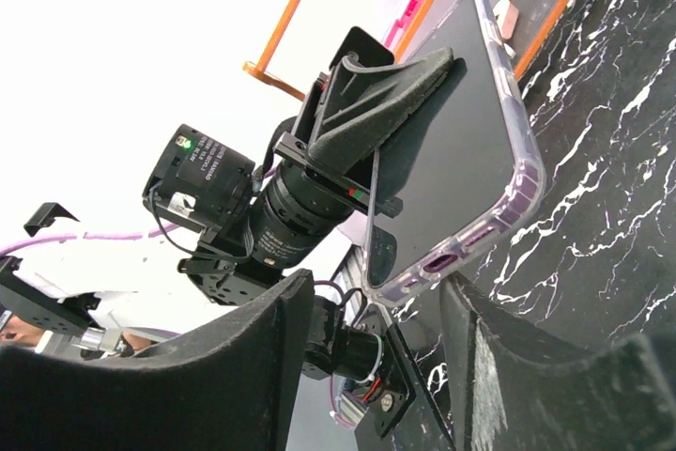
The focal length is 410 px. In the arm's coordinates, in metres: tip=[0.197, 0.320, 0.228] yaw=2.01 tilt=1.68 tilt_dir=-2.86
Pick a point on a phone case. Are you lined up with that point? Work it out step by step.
Phone case: at (510, 213)
Going straight down, the gripper lands at: (374, 277)
Gap right in the picture ≈ 0.058 m
Gap up in the picture ≈ -0.021 m (measured parallel to the ground, though from here the point appears above the landing spot)
Picture right, in the arm's axes = (cos(yaw), sin(yaw)) = (cos(2.01), sin(2.01)) = (-0.425, 0.905)
Picture up, in the arm's axes = (-sin(yaw), cos(yaw)) = (-0.905, -0.425)
Move = gap right · picture right + gap up · picture up = 0.058 · (-0.425, 0.905) + (-0.021) · (-0.905, -0.425) = (-0.006, 0.061) m
New position = tip + move = (0.197, 0.320) + (-0.006, 0.061) = (0.191, 0.381) m
Length of the move = √((-0.006)² + 0.061²) = 0.061 m
Lined up (within 0.02 m)? 0.061 ≥ 0.02, so no
